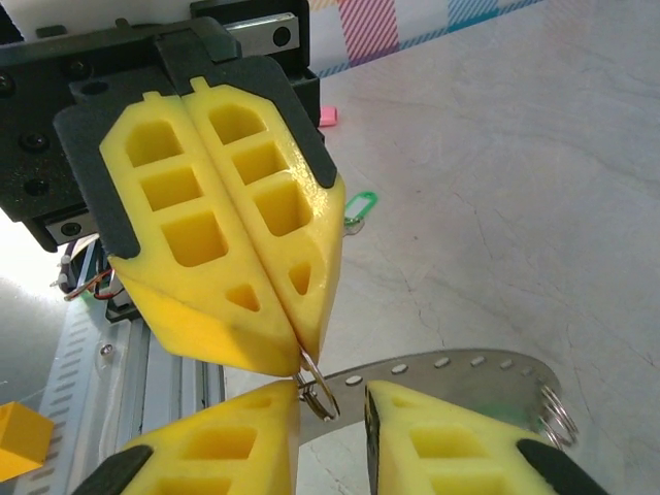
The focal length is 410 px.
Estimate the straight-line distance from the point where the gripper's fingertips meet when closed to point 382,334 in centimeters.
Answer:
19.8

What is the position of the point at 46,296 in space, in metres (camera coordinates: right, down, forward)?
(-0.281, 0.048, 0.406)

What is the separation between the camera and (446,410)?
7.3 centimetres

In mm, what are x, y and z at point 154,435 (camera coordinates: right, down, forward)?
(-29, 31, 67)

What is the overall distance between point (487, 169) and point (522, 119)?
0.298 feet

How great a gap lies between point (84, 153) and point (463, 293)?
264mm

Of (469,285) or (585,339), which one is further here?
(469,285)

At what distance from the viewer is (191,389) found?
0.958 feet

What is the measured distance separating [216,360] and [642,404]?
0.796 ft

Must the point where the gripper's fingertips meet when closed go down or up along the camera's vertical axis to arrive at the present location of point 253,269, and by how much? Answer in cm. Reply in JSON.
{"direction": "up", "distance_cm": 3.1}

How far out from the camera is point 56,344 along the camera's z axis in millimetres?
355

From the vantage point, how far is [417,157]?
41.7cm

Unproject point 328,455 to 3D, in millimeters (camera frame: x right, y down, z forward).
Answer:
(2, 122, 238)

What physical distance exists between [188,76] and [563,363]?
254 mm

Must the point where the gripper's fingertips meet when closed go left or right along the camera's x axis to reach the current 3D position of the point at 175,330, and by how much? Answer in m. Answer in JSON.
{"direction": "left", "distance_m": 0.031}

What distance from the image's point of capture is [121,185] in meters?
0.079

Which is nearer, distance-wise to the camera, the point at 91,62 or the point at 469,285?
the point at 91,62

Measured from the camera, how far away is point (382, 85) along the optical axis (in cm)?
54.7

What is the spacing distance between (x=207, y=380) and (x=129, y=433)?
62mm

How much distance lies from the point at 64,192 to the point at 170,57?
2.01 inches

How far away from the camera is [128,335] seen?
1.121 feet

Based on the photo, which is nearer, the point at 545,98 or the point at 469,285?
the point at 469,285

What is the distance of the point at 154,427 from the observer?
0.914ft

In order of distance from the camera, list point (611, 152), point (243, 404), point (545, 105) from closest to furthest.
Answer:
point (243, 404) → point (611, 152) → point (545, 105)

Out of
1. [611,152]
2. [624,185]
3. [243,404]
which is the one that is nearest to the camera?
[243,404]

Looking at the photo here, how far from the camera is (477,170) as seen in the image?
0.380m

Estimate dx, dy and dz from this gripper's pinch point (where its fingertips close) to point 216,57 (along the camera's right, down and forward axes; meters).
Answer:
(-0.028, -0.082, 0.005)
